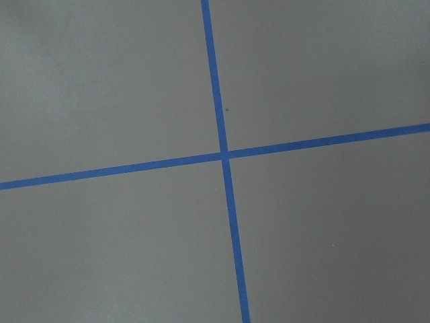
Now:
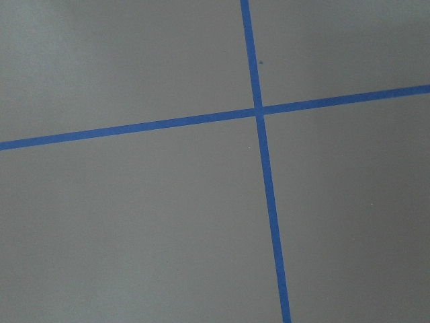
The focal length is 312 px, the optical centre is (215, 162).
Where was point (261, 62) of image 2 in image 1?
[226, 109]
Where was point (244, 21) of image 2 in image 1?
[211, 71]
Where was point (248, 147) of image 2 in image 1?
[215, 189]
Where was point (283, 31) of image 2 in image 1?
[247, 80]
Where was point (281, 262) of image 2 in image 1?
[245, 300]
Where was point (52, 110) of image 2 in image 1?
[39, 154]
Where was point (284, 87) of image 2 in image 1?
[248, 132]
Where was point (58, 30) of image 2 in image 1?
[45, 82]
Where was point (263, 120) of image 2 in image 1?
[228, 163]
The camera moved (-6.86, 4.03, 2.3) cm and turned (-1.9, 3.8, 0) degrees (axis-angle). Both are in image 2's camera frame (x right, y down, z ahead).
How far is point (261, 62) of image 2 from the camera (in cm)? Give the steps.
In image 1: (226, 109)
Lens distortion: small
With the camera's turn undone = (226, 109) rotated by (1.9, -3.8, 0) degrees = (205, 98)
Shift in x = 205 - 261 = -56 px
Pixels from centre = 205 - 215 = -10 px
Depth = (focal length * move right - pixels from centre * move ahead) / shift = (312 * (-6.86) - (-10) * 2.3) / (-56) = (-2140.32 - (-23)) / (-56) = -2117.32 / (-56) = 37.8 cm
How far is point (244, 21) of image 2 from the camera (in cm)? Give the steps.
In image 1: (211, 71)
Lens distortion: small
With the camera's turn undone = (211, 71) rotated by (1.9, -3.8, 0) degrees = (190, 59)
Shift in x = 190 - 244 = -54 px
Pixels from centre = 190 - 215 = -25 px
Depth = (focal length * move right - pixels from centre * move ahead) / shift = (312 * (-6.86) - (-25) * 2.3) / (-54) = (-2140.32 - (-57.5)) / (-54) = -2082.82 / (-54) = 38.6 cm
